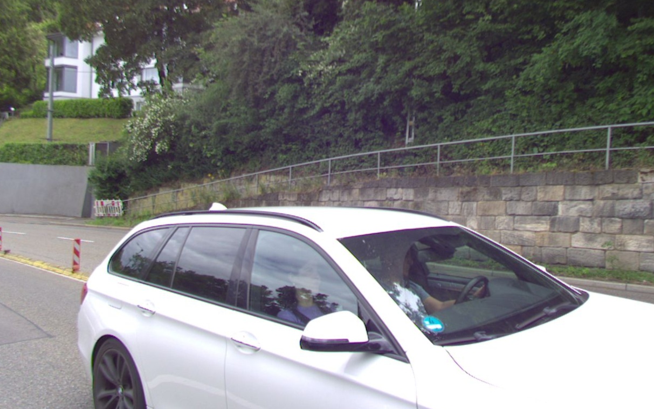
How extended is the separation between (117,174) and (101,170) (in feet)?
2.70

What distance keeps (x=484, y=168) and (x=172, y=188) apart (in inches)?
672

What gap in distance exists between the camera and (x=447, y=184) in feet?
40.6

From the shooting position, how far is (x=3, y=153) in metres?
37.3

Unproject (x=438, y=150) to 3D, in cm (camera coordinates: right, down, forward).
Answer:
(306, -145, 1462)

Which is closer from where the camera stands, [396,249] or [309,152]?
[396,249]

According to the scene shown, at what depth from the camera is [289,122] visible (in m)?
19.0

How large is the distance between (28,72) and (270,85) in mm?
45241

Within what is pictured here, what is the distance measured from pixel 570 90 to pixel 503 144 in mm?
1917

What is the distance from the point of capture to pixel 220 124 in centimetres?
2230

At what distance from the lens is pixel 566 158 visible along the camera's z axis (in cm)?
1191

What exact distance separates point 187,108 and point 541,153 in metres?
17.5

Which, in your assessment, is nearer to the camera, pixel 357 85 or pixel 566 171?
pixel 566 171

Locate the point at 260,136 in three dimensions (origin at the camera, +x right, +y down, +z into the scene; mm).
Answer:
(-2528, -2526, 20674)

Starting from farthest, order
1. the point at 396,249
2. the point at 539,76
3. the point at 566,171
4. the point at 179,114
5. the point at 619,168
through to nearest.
the point at 179,114, the point at 539,76, the point at 619,168, the point at 566,171, the point at 396,249

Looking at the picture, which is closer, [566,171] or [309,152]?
[566,171]

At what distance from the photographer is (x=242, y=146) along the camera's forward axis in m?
21.7

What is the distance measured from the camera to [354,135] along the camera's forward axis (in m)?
17.2

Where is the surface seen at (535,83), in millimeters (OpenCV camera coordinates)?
(4999, -2803, 12612)

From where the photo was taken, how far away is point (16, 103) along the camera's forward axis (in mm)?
59022

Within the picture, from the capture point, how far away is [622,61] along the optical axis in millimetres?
11024

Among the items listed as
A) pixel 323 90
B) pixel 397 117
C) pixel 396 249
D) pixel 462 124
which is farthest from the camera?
pixel 323 90

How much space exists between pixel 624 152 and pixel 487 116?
3.47m
